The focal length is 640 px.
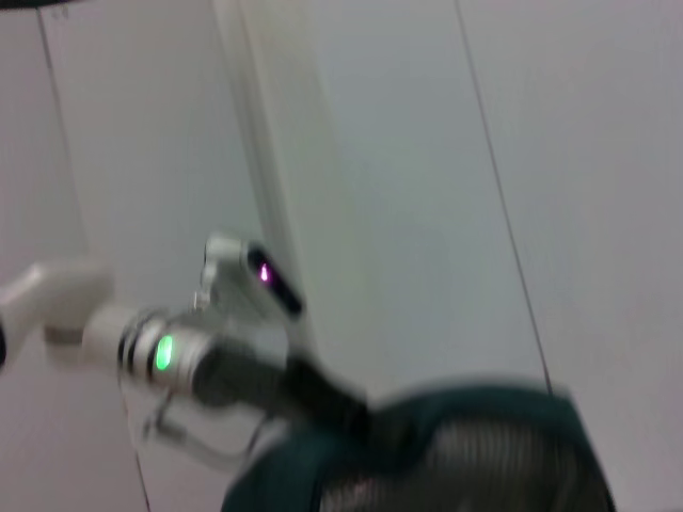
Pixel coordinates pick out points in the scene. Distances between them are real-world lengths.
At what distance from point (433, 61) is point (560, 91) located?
0.656 ft

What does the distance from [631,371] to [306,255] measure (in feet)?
2.582

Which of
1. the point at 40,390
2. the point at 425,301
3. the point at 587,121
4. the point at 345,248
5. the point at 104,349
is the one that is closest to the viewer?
the point at 104,349

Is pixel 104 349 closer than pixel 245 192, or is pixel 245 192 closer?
pixel 104 349

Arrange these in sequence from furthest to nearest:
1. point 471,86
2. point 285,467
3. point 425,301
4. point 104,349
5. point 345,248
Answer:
point 345,248
point 425,301
point 471,86
point 104,349
point 285,467

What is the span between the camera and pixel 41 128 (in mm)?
1383

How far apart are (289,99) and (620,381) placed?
0.805 metres

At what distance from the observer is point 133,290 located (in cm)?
139.6

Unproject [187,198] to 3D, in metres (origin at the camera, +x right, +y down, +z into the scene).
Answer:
(-0.348, -0.128, 1.395)

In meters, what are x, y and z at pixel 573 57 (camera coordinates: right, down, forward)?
(0.195, -0.175, 0.566)

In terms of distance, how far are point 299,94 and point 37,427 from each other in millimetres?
894

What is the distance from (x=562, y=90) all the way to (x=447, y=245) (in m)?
0.261

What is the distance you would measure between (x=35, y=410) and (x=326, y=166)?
32.86 inches

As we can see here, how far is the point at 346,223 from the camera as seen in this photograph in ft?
3.485

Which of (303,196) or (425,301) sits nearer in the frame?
(425,301)

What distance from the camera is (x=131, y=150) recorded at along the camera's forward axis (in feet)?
4.571

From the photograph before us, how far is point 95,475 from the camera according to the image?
1.403m

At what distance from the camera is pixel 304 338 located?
1.413m

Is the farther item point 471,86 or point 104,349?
point 471,86

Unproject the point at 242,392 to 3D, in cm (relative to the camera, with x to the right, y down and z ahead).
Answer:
(-6.5, 8.2, 39.6)

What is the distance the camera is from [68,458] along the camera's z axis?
1.391m

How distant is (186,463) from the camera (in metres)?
1.436

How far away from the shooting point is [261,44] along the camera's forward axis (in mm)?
1269
